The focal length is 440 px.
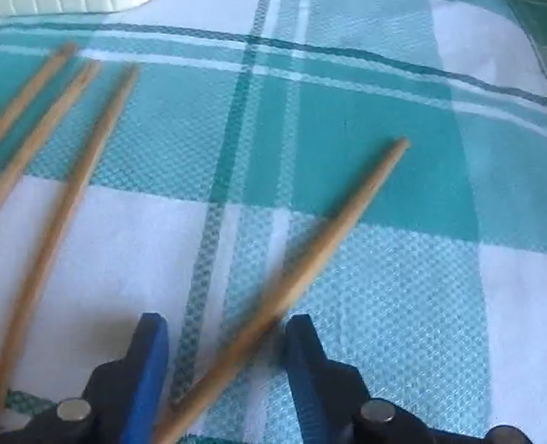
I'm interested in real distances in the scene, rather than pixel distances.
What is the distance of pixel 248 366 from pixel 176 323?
0.025m

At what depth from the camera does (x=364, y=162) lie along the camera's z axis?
16.7cm

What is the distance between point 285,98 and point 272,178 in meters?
0.043

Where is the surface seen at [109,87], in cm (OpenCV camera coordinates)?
(-6.9, -5.8, 17.4)

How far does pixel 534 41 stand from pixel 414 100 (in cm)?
14.2

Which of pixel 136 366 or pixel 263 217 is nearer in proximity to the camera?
pixel 136 366

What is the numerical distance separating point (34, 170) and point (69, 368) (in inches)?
3.04

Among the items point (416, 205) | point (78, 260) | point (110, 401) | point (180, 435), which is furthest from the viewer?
point (416, 205)

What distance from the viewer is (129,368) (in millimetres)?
91

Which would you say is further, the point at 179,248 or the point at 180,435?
the point at 179,248

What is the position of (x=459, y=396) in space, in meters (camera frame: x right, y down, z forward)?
(0.059, 0.054, 0.123)

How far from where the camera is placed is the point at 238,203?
151mm

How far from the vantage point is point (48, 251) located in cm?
13.1

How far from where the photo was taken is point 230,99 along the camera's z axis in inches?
6.97

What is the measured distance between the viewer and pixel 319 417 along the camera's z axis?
84mm

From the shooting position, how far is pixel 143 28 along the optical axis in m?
0.198

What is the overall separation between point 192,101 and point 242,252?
0.072 meters

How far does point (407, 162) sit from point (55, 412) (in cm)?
14.8

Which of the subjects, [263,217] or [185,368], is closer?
[185,368]

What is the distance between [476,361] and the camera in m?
0.129

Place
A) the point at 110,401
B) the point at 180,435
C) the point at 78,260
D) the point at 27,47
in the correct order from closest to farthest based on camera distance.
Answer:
the point at 110,401
the point at 180,435
the point at 78,260
the point at 27,47

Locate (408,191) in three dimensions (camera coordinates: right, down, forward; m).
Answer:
(0.051, -0.011, 0.162)

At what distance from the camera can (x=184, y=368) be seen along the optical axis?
4.71 inches
